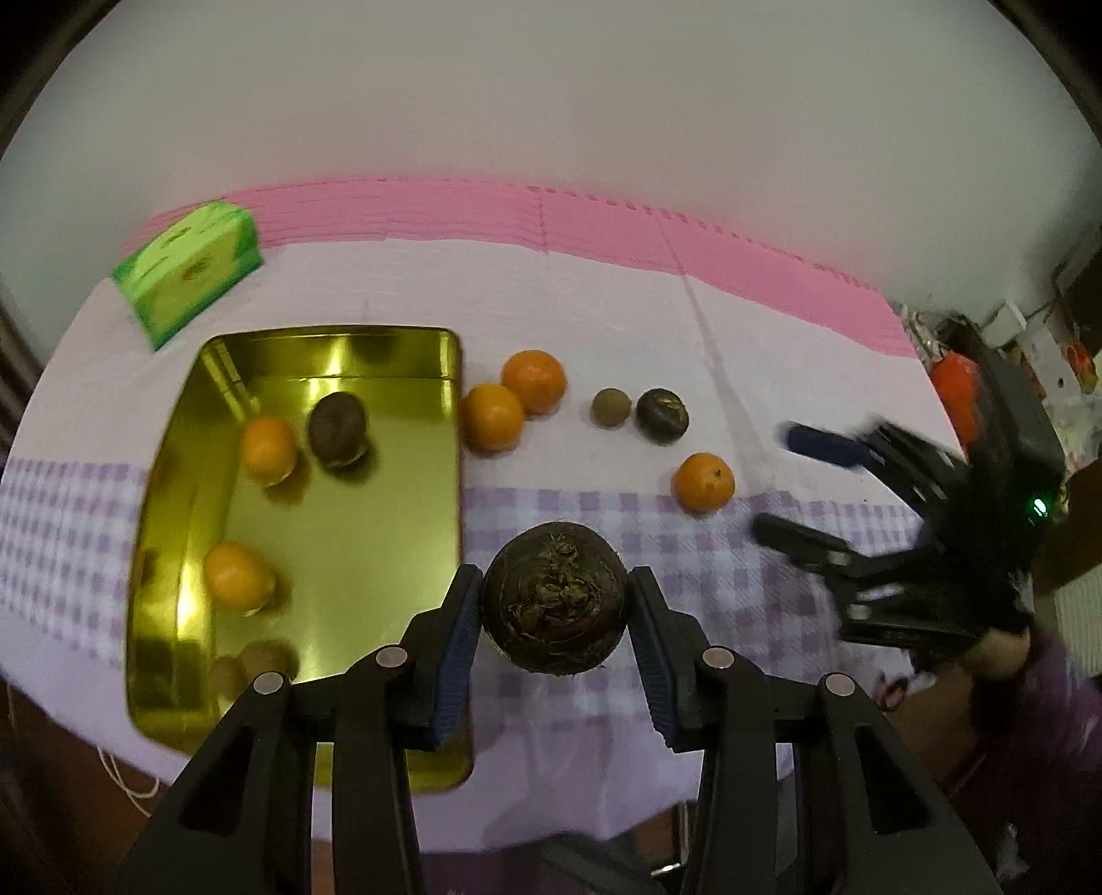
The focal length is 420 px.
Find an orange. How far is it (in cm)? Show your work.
Pixel: (534, 374)
Opposite edges: (514, 355), (558, 402)
Size in pixels = sqrt((558 - 514)**2 + (402 - 355)**2) = 64 px
Physical size ~ 4.0 cm
Depth = focal length * physical size / size in pixels = 420 * 4.0 / 64 = 26.2 cm
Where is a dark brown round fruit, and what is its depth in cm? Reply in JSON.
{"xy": [552, 607], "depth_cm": 10.0}
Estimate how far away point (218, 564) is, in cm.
15.4
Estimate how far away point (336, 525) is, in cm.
21.1
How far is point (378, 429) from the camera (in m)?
0.243
